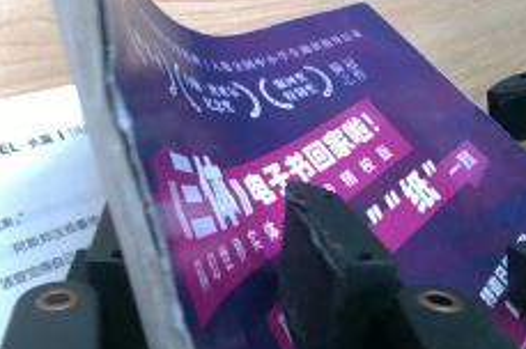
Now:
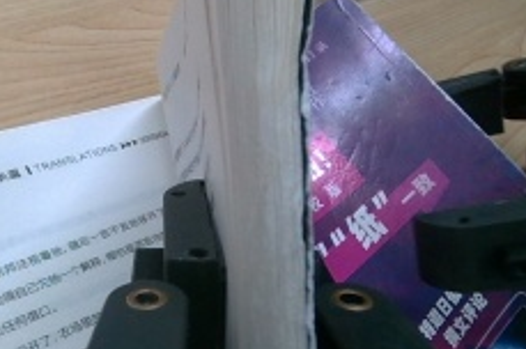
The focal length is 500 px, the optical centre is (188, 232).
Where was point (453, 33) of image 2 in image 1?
out of view
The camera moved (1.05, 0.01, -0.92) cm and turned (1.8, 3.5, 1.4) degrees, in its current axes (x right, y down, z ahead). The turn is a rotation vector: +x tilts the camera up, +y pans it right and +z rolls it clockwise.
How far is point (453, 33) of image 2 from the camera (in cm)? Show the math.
In image 1: out of view, so can't triangulate
Depth by eye ≈ 26.8 cm
